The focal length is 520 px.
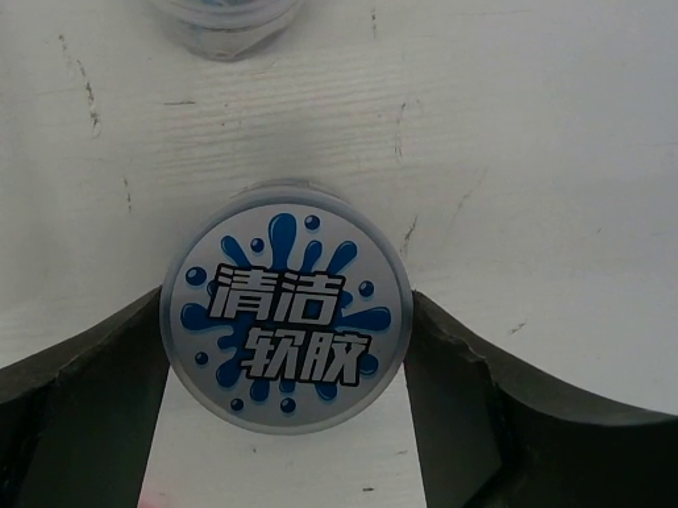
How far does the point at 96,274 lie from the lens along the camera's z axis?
190 millimetres

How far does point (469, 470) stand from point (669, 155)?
178mm

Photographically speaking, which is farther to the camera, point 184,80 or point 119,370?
point 184,80

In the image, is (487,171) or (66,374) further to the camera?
(487,171)

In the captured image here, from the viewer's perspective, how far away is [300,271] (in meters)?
0.13

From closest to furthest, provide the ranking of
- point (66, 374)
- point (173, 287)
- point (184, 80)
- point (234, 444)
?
1. point (66, 374)
2. point (173, 287)
3. point (184, 80)
4. point (234, 444)

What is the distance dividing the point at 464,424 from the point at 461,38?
0.15 metres

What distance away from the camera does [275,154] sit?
0.622 feet

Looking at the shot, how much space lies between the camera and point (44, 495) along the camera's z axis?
2.83 inches

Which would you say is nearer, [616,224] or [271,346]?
[271,346]

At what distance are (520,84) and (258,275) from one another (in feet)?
0.43

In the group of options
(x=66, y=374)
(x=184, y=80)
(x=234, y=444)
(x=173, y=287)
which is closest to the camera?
(x=66, y=374)

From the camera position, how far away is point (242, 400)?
12.9 cm

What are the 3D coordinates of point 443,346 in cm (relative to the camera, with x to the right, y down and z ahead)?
(2.0, 1.8, 10.2)

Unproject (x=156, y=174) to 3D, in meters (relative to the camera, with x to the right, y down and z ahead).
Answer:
(-0.067, -0.029, 0.186)

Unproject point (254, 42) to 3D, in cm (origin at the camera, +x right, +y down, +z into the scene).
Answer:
(-2.9, -7.2, 17.2)

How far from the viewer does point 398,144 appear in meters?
0.19

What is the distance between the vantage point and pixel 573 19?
0.19 m

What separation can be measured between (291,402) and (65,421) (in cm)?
6.1

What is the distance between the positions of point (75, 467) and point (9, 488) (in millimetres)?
19

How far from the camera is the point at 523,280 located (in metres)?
0.21

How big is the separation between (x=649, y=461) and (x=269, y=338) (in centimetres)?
9.2

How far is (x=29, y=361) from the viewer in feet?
0.30
